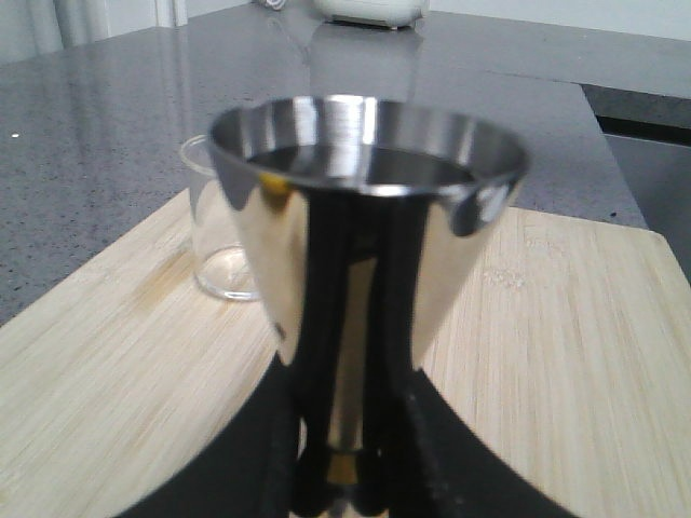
distance camera the jigger at x=361, y=232

About 6.0 cm.

In this picture, how far from the camera is the spot at x=73, y=193?

About 34.1 cm.

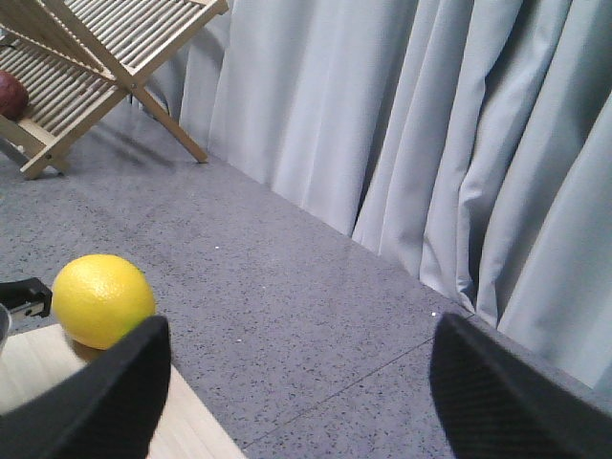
distance camera the lemon at x=102, y=300

About 32.7 cm.

In this picture, how far from the camera is the spot at x=409, y=255?

About 61.3 cm.

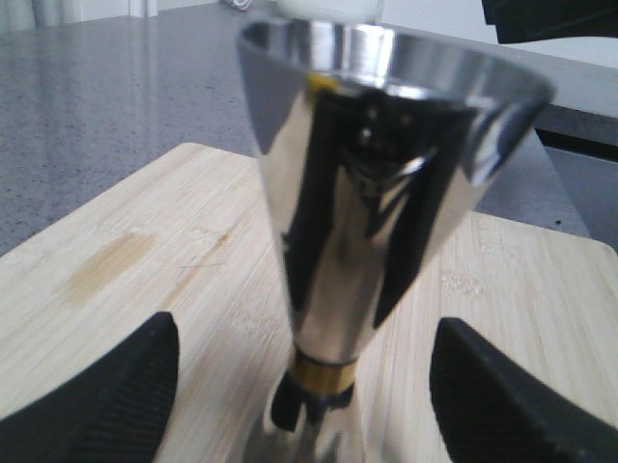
distance camera the jigger at x=367, y=193

About 6.1 cm.

In this picture, how far from the camera is the spot at x=201, y=365?

About 16.3 cm.

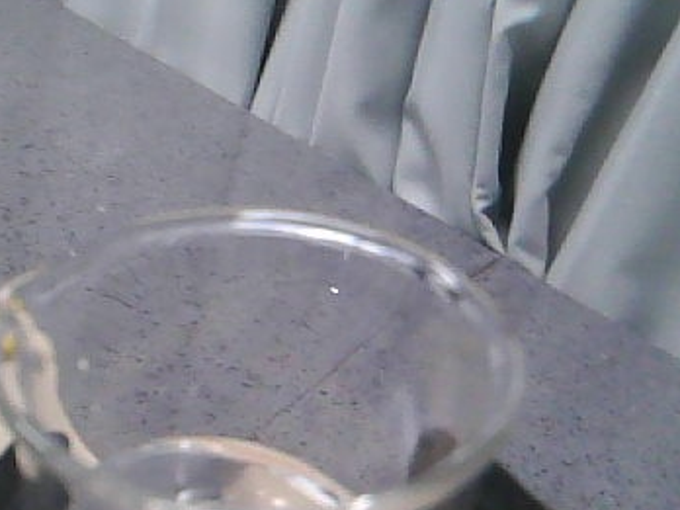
distance camera the spot at x=528, y=387

About 48.0 cm.

In this picture, how far from the camera is the spot at x=561, y=122?

About 54.3 cm.

